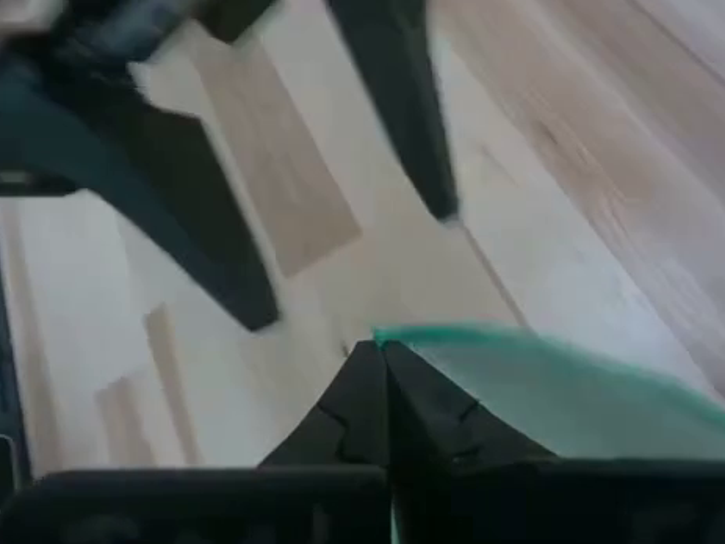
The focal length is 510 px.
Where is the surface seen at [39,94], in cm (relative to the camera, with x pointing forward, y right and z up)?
(11.0, -7.4, 4.0)

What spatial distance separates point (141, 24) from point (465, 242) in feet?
0.528

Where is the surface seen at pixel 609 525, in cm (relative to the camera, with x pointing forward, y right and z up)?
(3.7, 1.7, -1.8)

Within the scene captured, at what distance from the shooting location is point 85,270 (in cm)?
30.8

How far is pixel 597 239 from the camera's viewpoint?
22.1 centimetres

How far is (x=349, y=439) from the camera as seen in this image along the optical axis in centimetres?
6.4

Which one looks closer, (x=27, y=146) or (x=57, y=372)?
(x=27, y=146)

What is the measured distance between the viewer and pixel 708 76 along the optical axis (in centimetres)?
22.6

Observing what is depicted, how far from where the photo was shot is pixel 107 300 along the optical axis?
0.971 feet

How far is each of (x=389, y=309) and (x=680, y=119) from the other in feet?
0.488

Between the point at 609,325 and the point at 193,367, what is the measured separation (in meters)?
0.198

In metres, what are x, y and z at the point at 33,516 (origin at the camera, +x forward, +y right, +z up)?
(0.034, -0.023, -0.017)

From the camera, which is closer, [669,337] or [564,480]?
[564,480]

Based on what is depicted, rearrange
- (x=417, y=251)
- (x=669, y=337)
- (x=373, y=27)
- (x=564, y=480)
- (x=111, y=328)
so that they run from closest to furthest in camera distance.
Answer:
(x=564, y=480) < (x=373, y=27) < (x=669, y=337) < (x=417, y=251) < (x=111, y=328)

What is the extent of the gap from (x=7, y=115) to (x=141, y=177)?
0.034 metres

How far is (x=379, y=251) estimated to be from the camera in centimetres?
25.0

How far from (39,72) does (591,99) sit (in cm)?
22.2

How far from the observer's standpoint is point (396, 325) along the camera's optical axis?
23.7 cm

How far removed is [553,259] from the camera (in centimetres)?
22.4

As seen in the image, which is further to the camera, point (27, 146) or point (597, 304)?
point (597, 304)

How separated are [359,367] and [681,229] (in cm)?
18.0

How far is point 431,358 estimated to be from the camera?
22.8 cm

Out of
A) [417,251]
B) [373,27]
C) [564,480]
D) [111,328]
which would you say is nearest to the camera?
[564,480]
